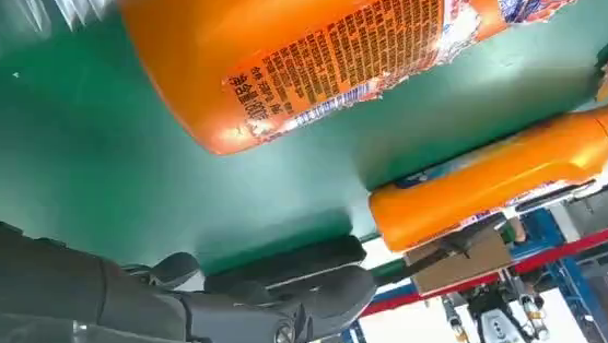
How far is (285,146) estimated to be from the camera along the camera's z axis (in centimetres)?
35.3

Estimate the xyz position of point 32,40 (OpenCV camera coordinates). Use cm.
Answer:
(-10.2, -4.9, 16.8)

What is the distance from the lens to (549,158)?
47.1 cm

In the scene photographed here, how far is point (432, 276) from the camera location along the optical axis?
1.131 meters

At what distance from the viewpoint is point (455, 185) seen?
492 millimetres

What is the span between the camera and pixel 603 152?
46.8 cm

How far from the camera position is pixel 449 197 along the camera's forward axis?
0.490 meters

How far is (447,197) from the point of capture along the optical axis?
19.33 inches

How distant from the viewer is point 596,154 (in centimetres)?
46.7

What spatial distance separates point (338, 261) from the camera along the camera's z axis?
27.69 inches
